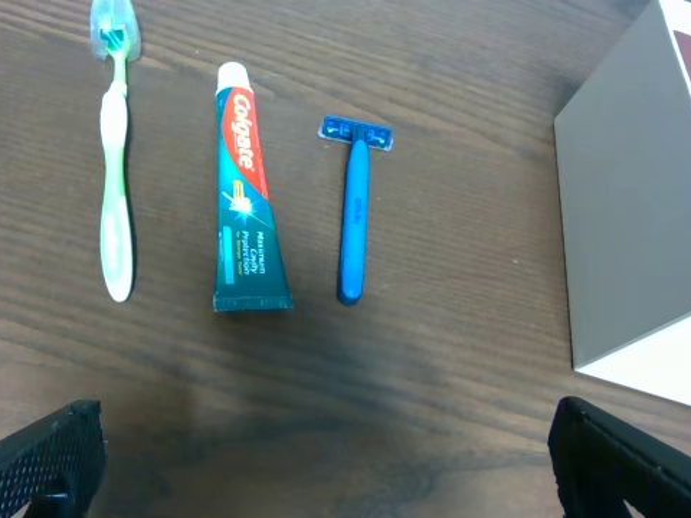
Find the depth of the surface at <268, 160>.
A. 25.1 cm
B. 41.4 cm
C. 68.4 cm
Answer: A. 25.1 cm
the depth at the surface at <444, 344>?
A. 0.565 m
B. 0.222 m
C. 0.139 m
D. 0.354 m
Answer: B. 0.222 m
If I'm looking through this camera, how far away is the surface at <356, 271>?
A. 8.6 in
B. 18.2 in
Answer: A. 8.6 in
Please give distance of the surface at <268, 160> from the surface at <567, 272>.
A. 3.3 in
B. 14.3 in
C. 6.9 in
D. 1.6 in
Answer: C. 6.9 in
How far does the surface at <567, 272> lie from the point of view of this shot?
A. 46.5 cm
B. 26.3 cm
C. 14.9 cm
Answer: B. 26.3 cm
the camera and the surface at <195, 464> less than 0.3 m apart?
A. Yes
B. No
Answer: A. Yes
